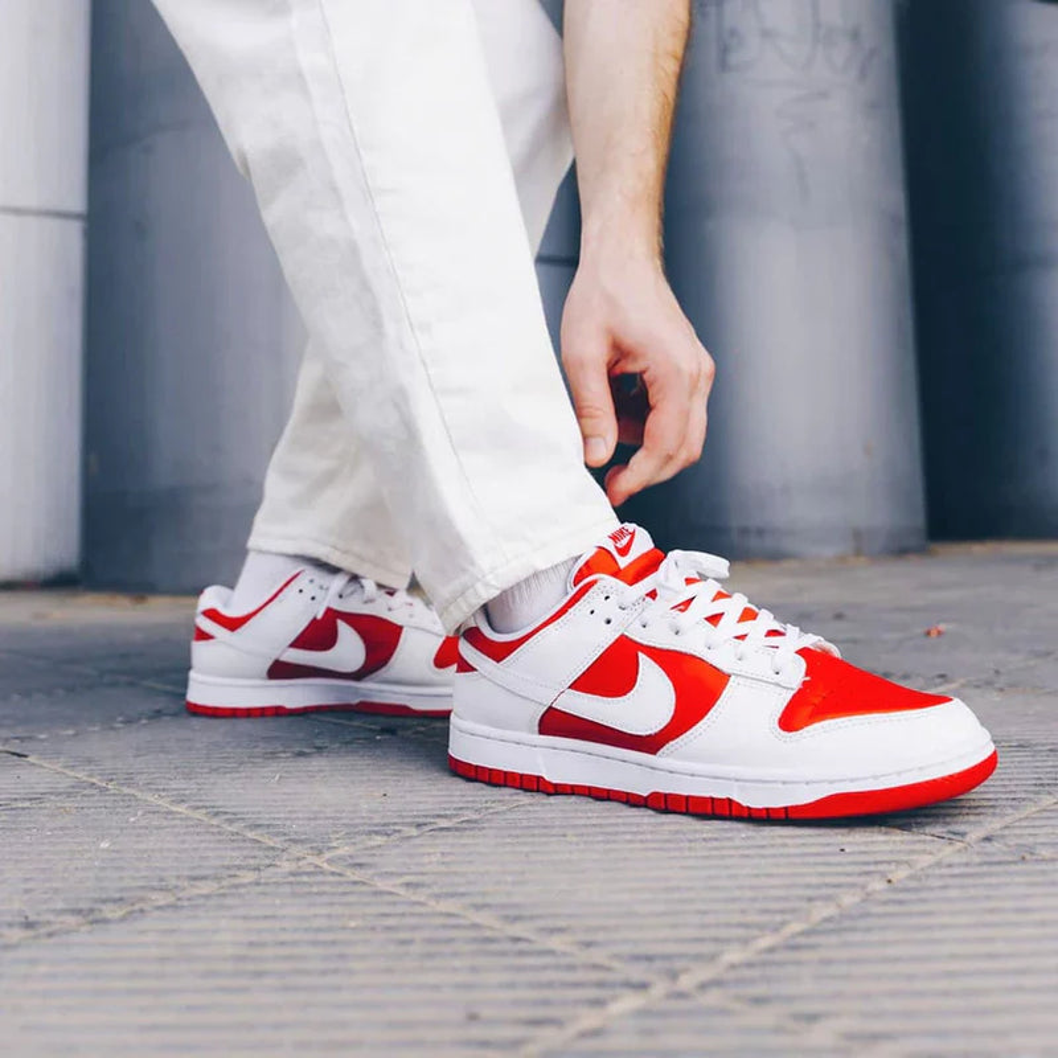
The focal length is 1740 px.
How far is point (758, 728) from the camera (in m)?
0.887
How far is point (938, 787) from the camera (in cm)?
85.5
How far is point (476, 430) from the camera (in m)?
0.914
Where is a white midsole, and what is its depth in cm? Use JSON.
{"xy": [671, 771], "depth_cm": 90.0}
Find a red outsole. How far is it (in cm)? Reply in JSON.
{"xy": [738, 810], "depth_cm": 87.7}
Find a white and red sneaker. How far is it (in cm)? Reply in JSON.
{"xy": [696, 704], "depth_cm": 90.5}
